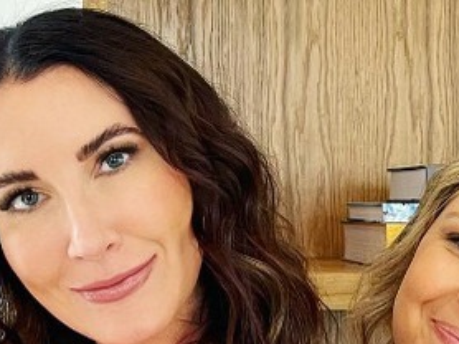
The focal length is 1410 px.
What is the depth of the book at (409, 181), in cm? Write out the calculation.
Opposite edges: (387, 171), (437, 171)
Real span ≈ 6.4 cm
Span in pixels = 437 - 387 = 50 px
Distance from the camera = focal length · real span / span in pixels = 1410 · 6.4 / 50 = 180.5 cm
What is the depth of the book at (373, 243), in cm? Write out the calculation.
Opposite edges: (342, 227), (405, 227)
Real span ≈ 8.1 cm
Span in pixels = 405 - 342 = 63 px
Distance from the camera = focal length · real span / span in pixels = 1410 · 8.1 / 63 = 181.3 cm
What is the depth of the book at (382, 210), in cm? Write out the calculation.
Opposite edges: (346, 212), (416, 212)
Real span ≈ 8.5 cm
Span in pixels = 416 - 346 = 70 px
Distance from the camera = focal length · real span / span in pixels = 1410 · 8.5 / 70 = 171.2 cm
